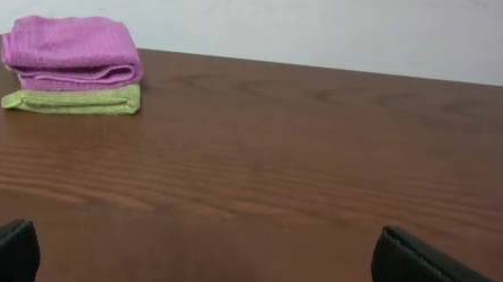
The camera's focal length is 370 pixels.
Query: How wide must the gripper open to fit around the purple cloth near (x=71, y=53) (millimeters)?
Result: 152
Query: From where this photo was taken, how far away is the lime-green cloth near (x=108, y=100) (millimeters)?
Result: 438
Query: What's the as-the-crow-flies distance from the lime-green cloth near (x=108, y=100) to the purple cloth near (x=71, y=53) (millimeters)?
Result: 70
